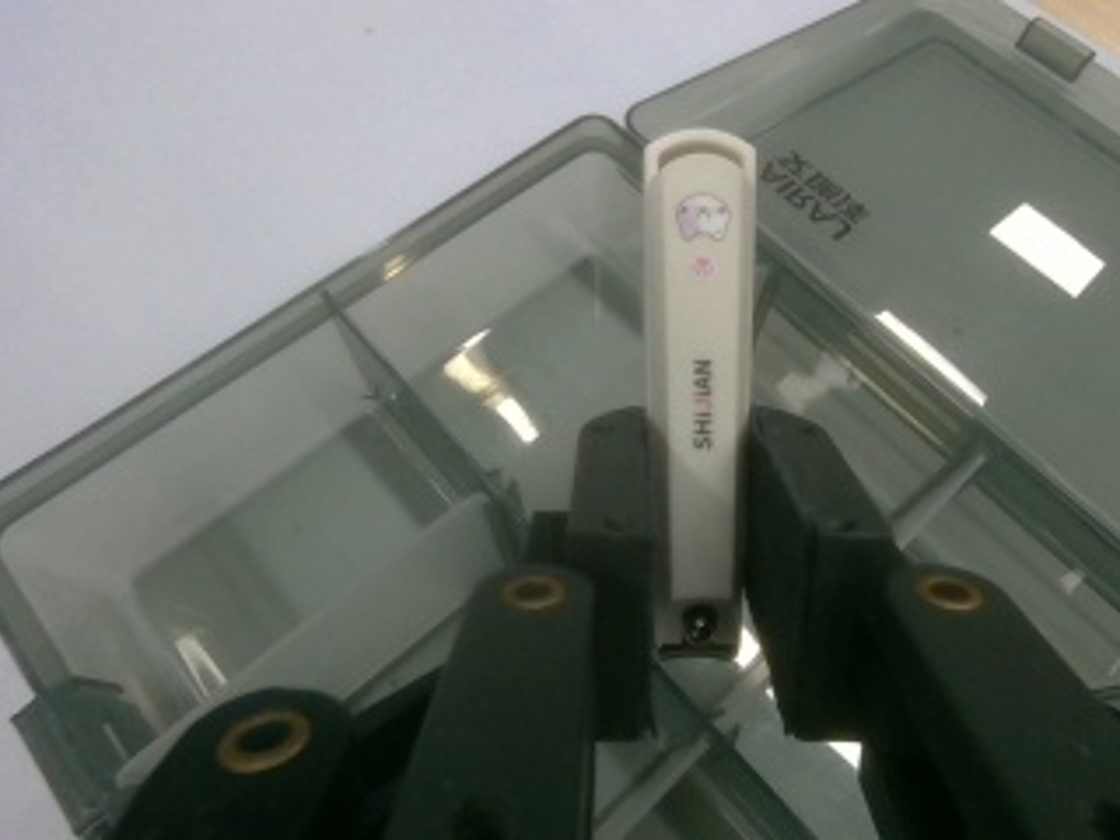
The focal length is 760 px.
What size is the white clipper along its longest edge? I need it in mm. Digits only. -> 61
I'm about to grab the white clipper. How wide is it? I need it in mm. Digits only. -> 11
